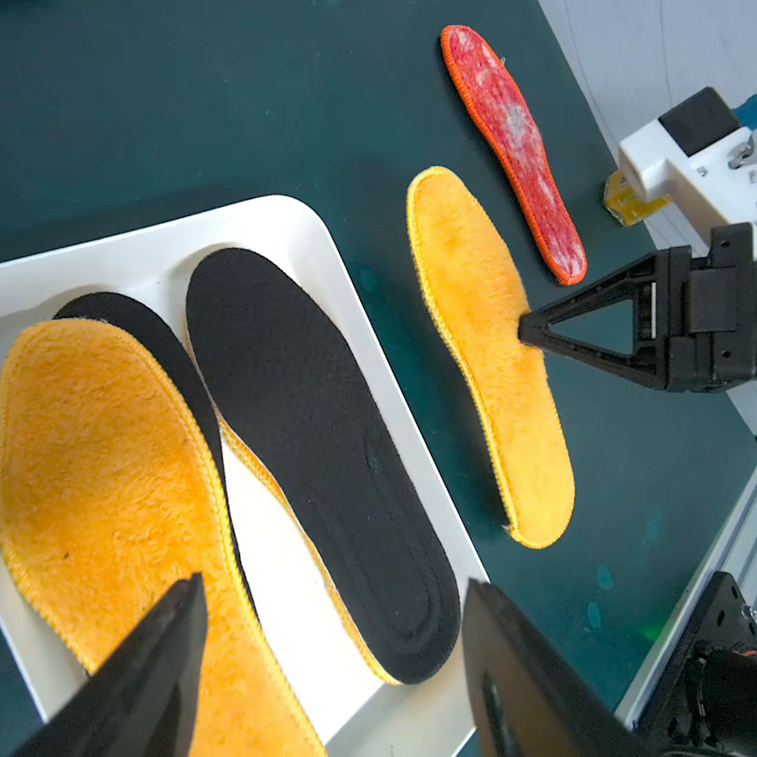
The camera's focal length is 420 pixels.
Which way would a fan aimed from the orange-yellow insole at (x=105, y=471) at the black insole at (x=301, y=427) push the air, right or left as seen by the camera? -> right
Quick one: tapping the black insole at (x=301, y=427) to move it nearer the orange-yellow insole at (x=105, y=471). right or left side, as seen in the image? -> right
